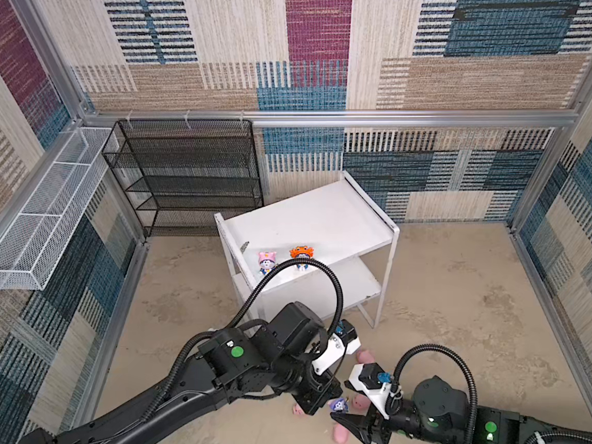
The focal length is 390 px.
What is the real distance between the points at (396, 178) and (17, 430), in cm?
106.7
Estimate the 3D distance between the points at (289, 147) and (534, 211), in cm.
75.6
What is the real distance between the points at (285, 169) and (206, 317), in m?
0.467
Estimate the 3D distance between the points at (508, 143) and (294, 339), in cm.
87.3
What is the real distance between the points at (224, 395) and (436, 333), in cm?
66.9
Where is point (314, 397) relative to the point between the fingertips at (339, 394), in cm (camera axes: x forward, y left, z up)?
-9.2, 4.5, 2.5
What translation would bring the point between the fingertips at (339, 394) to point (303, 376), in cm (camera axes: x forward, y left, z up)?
-10.2, 6.2, 6.0
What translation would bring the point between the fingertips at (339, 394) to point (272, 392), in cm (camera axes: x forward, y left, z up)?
-8.8, 10.9, 3.2
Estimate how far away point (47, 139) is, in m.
0.852
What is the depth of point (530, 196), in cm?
117.9
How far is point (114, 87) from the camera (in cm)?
91.1
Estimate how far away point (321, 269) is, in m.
0.583
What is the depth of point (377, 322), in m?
0.977
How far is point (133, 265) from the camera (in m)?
1.210
